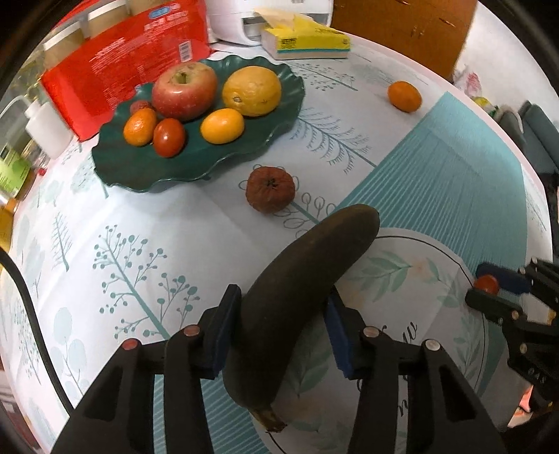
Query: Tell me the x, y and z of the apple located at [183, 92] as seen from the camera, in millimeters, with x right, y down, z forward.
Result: (-82, -125, 142)
